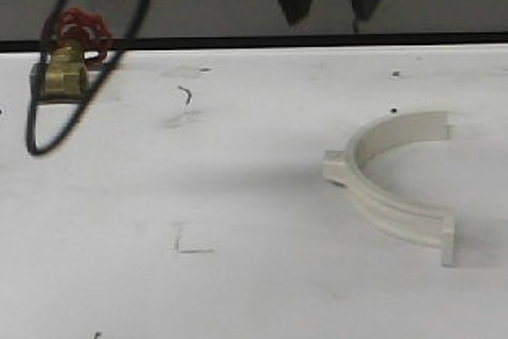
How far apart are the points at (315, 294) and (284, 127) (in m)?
0.180
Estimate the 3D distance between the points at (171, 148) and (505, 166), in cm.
20.8
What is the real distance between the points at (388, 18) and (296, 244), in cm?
29.9
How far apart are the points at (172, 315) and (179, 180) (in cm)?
11.9
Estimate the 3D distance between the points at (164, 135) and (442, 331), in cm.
25.1
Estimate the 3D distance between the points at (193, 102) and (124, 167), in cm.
9.8
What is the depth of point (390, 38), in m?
0.667
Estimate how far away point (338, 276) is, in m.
0.384
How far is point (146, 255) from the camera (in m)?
0.402
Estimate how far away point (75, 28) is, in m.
0.599
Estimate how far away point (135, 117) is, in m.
0.549
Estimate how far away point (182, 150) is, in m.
0.502
